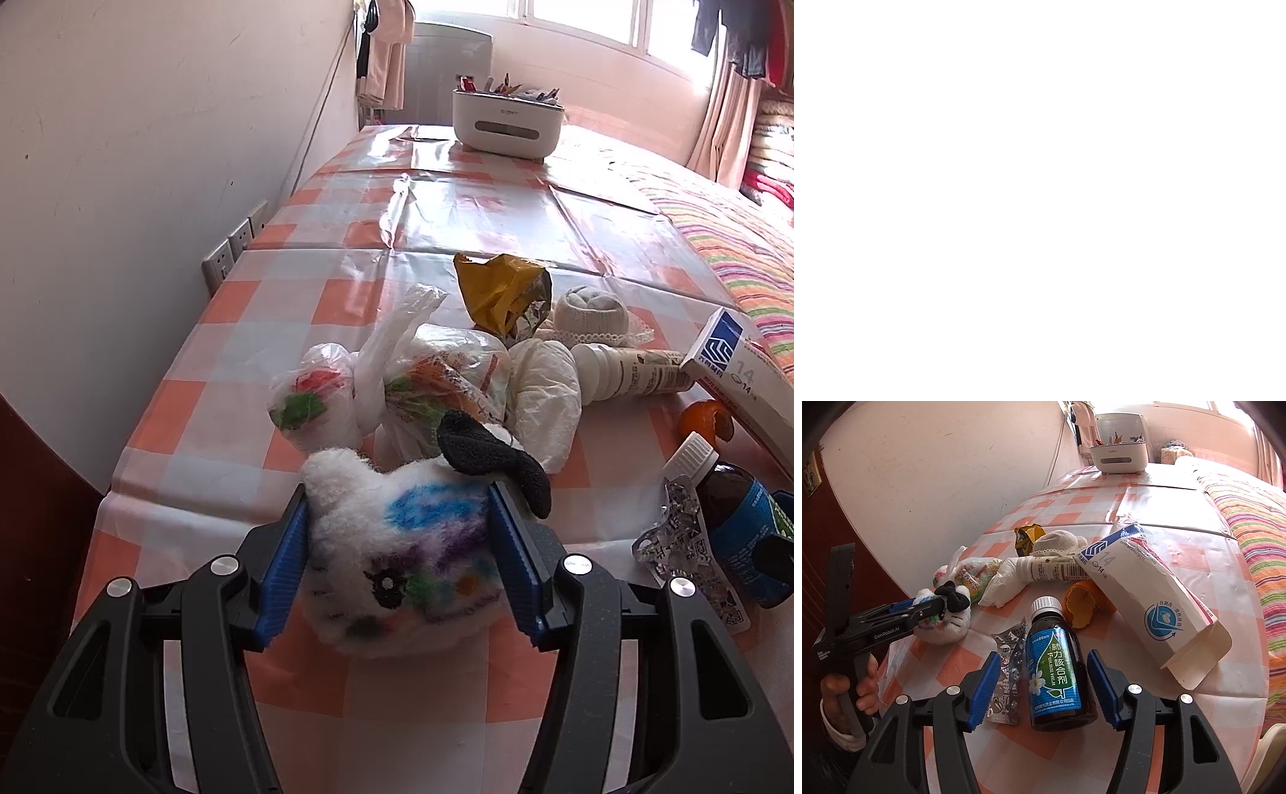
* **lens-to-open medicine box located at column 1152, row 597 distance:** 0.103 m
* **depth of the empty foil blister pack located at column 1009, row 673:** 0.159 m
* **the brown syrup bottle located at column 1056, row 670 distance from lens:** 0.105 m
* **camera-to-checked tablecloth located at column 1061, row 519 distance:** 0.352 m
* **pixel column 1044, row 631 depth (from camera):** 0.126 m
* **viewer distance to pixel column 1045, row 513:** 0.408 m
* **depth order pixel column 983, row 672 vs pixel column 925, row 559 - farther:** pixel column 925, row 559
